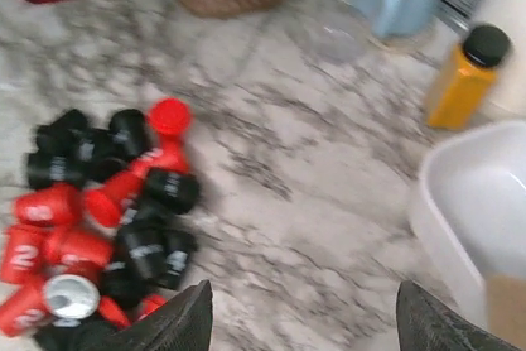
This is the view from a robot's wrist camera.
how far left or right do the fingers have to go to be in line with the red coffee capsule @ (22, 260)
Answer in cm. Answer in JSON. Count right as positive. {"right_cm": -20.8}
